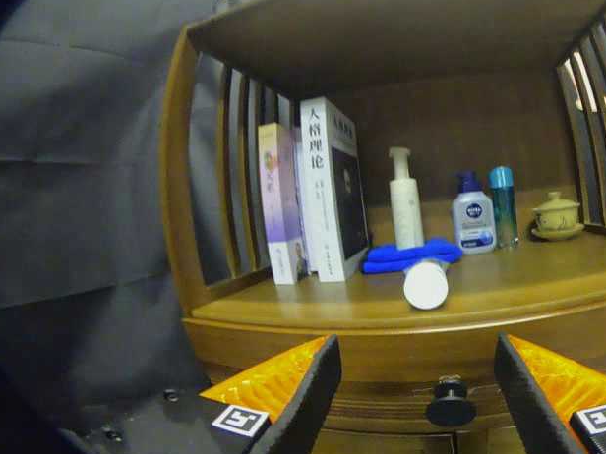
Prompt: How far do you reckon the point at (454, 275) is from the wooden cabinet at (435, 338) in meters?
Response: 0.131m

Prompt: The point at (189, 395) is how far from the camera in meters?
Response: 0.089m

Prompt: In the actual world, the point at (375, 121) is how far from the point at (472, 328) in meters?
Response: 0.475m

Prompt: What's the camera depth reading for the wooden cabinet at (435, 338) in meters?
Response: 0.214m

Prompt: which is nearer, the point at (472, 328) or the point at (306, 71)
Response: the point at (472, 328)

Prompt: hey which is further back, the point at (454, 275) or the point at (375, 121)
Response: the point at (375, 121)

